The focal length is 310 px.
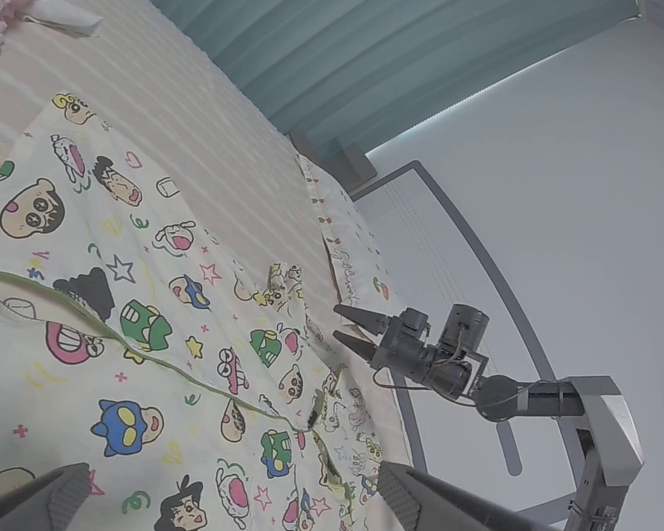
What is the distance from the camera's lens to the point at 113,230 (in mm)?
226

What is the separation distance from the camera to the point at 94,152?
240mm

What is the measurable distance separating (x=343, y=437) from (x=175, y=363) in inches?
12.37

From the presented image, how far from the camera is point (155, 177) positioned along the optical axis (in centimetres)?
30.5

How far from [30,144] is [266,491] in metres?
0.386

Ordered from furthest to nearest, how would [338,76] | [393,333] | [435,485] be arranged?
1. [338,76]
2. [393,333]
3. [435,485]

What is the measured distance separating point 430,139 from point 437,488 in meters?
1.807

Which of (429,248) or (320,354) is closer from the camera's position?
(320,354)

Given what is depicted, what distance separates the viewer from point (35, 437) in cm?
9.6

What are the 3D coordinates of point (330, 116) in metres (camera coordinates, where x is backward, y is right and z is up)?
(-1.664, 0.023, 0.800)

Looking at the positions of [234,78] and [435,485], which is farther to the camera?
[234,78]

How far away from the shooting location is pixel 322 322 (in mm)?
603

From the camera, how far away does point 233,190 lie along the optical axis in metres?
0.530

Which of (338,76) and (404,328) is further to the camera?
(338,76)

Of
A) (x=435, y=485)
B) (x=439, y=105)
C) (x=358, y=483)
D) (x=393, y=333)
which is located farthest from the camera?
(x=439, y=105)

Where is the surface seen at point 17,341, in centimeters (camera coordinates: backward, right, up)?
(-11.1, -17.0, -3.7)

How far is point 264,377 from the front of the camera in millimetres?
333

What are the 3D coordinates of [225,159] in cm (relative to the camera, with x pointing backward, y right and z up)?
(-57.5, -19.6, 21.2)

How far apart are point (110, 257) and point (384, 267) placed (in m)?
1.048

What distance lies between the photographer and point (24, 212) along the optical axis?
14.5 cm

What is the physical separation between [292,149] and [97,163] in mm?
1106

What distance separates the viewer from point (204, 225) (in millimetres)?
381

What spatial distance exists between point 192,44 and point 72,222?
1.059 meters
